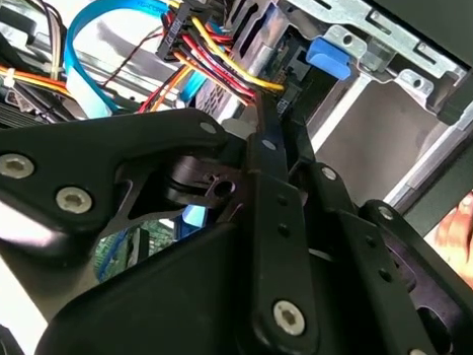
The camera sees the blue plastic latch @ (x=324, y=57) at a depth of 14.7 centimetres.
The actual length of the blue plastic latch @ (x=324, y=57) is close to 1.7 centimetres.
